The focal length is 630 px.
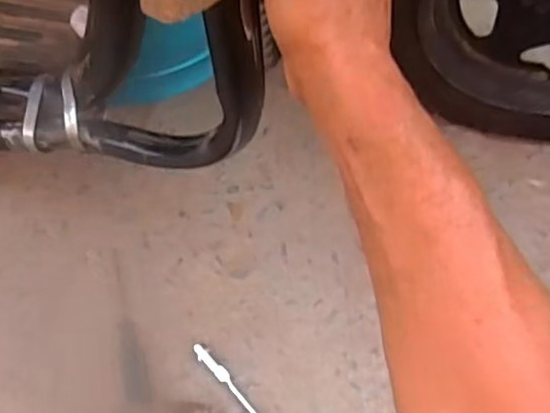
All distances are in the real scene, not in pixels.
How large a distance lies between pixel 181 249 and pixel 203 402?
0.624 feet

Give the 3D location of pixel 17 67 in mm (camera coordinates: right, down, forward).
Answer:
(-223, -120, 520)

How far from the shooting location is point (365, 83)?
290 mm

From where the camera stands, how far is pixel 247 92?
0.404m

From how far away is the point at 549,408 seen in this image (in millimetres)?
260

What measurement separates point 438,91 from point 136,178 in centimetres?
40.0

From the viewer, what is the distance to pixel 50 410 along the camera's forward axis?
2.142ft

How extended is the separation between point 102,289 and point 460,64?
0.536 metres

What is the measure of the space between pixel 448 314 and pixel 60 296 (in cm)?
55.0

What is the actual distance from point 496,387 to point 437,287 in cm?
4.6

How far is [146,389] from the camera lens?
2.157 feet

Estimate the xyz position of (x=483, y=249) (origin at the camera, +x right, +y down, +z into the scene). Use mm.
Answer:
(85, 19, 280)

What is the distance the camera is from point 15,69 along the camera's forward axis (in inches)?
20.47

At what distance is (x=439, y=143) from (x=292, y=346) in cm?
47.8

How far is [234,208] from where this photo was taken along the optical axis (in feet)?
2.625

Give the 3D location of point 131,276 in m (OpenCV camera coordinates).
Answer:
(-0.175, 0.084, 0.736)

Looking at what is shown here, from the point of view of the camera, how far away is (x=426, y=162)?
286mm

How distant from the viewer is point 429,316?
0.944 ft
